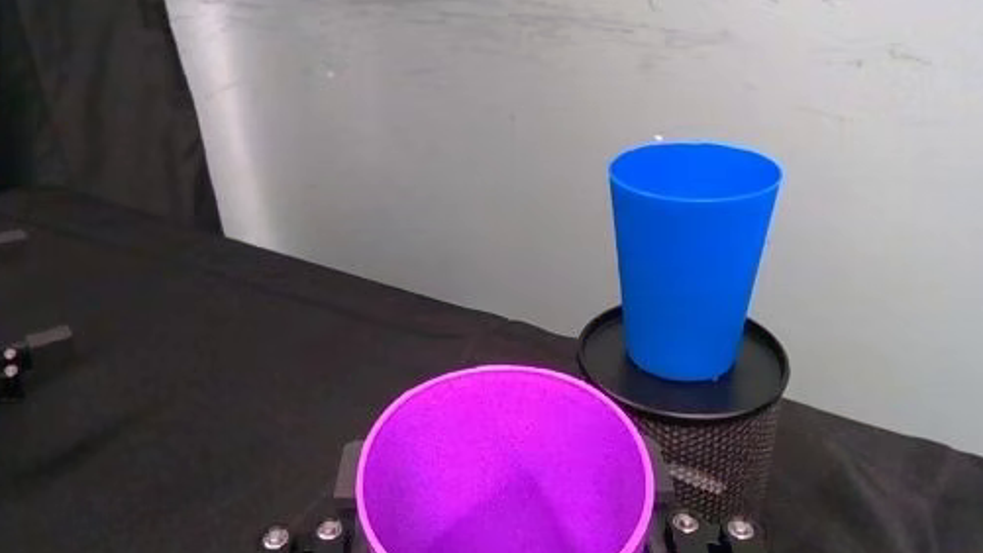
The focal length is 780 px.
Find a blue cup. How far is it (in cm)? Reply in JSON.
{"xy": [691, 204], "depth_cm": 26.5}
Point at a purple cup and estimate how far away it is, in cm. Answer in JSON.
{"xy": [505, 475], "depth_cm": 16.6}
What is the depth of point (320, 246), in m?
1.050
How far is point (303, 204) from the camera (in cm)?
103.6
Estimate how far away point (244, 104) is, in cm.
102.1
